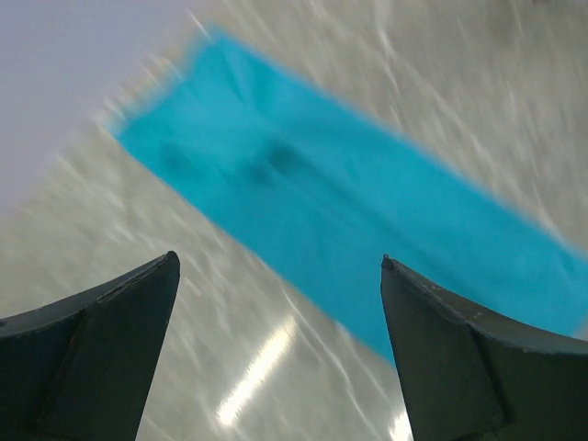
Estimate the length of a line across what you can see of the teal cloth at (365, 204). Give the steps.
Physical span ~ 22.6 cm
Endpoints: (306, 295), (408, 141)
Span in pixels = sqrt((408 - 306)**2 + (295 - 141)**2) = 185 px
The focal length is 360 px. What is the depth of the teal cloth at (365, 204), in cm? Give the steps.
Depth = focal length * physical span / span in pixels = 360 * 22.6 / 185 = 44.0 cm
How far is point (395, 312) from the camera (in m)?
0.13
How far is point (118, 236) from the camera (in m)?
0.45
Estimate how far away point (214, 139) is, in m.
0.47
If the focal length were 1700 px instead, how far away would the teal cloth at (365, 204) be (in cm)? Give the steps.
Depth = focal length * physical span / span in pixels = 1700 * 22.6 / 185 = 207.7 cm
